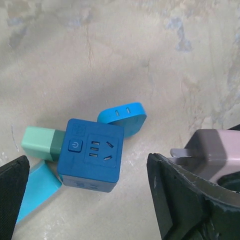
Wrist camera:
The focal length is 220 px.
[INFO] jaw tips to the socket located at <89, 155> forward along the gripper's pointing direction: 0.03 m.
